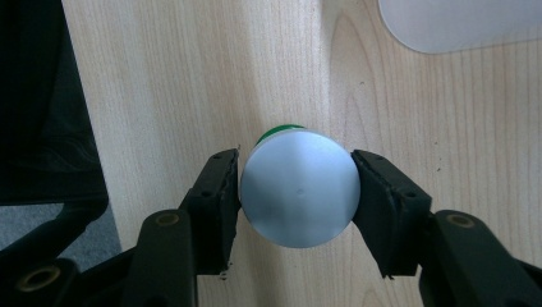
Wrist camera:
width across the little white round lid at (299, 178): 3.7 cm
